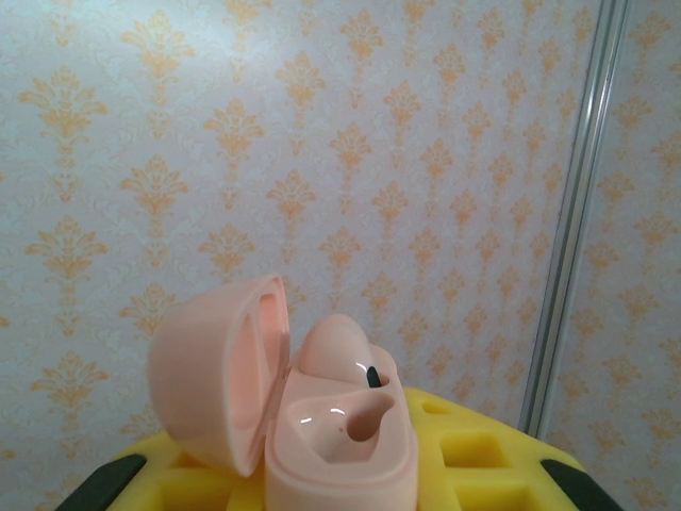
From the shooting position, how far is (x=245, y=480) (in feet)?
0.187

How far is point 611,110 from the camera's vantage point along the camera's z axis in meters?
0.715

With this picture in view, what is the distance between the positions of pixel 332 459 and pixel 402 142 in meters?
0.515

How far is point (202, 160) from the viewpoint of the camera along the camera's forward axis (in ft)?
1.341

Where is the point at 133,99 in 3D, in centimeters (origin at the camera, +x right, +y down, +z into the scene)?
(-17.8, -13.8, 36.6)

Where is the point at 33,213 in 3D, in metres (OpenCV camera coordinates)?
(-0.251, -0.036, 0.345)

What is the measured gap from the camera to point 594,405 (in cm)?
75.1

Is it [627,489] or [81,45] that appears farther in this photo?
[627,489]

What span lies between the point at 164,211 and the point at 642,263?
72.9 centimetres

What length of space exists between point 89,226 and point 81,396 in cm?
16.3

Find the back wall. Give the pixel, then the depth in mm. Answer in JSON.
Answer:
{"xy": [351, 128], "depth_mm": 492}

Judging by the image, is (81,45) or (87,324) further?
(87,324)

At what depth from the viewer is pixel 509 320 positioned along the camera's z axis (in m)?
0.751

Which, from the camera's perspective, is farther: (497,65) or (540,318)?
(540,318)

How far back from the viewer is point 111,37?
34.8 cm

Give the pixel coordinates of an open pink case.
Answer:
(330, 451)

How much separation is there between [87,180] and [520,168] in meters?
0.609

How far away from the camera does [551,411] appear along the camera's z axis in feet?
2.677

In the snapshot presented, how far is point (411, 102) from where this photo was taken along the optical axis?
53.1 cm
